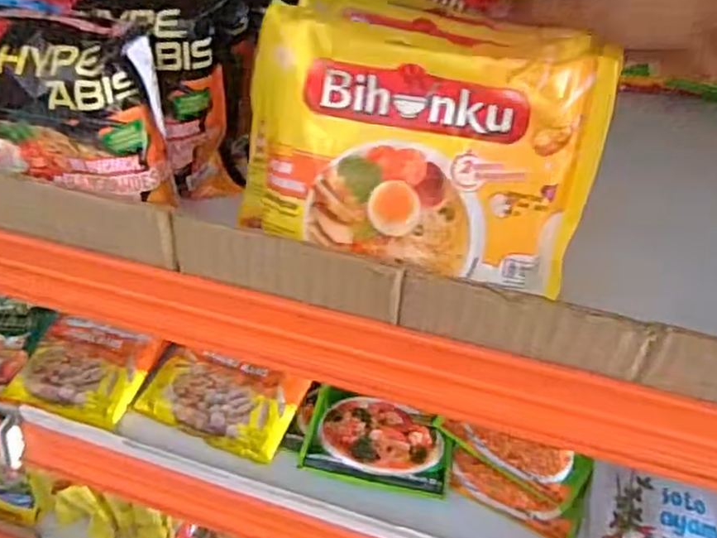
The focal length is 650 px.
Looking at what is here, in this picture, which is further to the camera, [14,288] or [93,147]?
[14,288]

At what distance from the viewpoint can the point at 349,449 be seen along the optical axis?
45.9cm

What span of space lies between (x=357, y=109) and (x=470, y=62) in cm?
5.0

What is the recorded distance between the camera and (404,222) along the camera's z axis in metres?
0.27

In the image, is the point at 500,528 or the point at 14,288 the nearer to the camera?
the point at 14,288

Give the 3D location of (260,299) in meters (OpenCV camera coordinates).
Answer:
(-0.048, 0.015, 0.320)

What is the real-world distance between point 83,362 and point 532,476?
1.124ft

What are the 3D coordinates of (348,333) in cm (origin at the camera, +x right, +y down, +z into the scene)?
(-0.5, 3.1, 31.3)

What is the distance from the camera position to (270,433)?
0.47m

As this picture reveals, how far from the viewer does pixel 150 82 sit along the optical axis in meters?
0.28

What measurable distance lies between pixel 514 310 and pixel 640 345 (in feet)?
0.16

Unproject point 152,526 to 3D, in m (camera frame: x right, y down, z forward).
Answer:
(-0.197, 0.246, 0.626)

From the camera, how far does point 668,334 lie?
0.25 metres

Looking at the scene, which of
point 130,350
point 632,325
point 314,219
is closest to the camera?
point 632,325

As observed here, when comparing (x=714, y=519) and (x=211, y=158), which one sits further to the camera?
(x=714, y=519)

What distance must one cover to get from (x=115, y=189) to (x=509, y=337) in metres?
0.19

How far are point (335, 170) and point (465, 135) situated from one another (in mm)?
55

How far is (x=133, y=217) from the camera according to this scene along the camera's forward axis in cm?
30.6

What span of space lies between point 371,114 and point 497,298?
9.1 cm

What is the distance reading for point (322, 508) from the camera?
1.456ft

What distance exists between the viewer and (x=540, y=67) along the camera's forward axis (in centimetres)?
23.7

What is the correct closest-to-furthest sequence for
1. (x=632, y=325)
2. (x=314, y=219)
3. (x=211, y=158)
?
(x=632, y=325)
(x=314, y=219)
(x=211, y=158)

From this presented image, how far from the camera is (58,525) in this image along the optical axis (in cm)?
68.3
